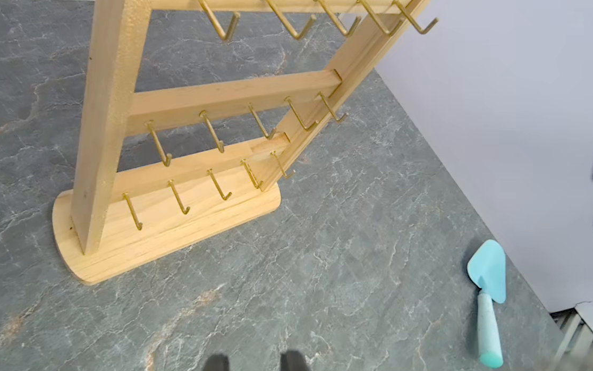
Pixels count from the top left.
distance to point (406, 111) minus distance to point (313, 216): 26 cm
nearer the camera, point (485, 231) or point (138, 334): point (138, 334)
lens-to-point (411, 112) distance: 79 cm
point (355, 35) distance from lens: 30 cm
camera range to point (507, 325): 59 cm
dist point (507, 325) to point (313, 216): 34 cm
